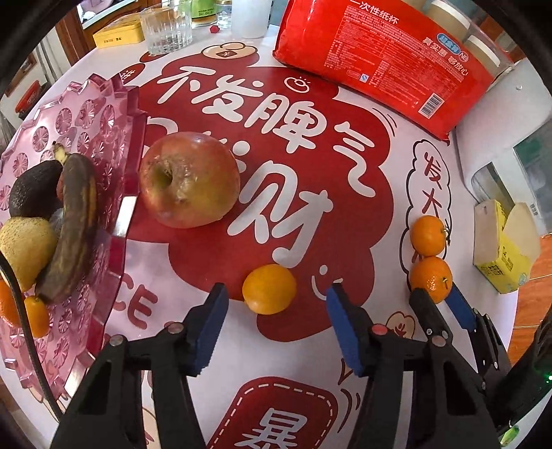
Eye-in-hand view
will need to grip the small orange, how wide is it
Report lengths in cm. No need to be exact. Answer: about 3 cm
What's the camera's distance to the apple (cm)? No need to be exact. Answer: about 11 cm
which is deeper the pink tray or the printed table cover Answer: the printed table cover
What's the depth of the small orange in this frame (cm)? No need to be exact. Answer: about 12 cm
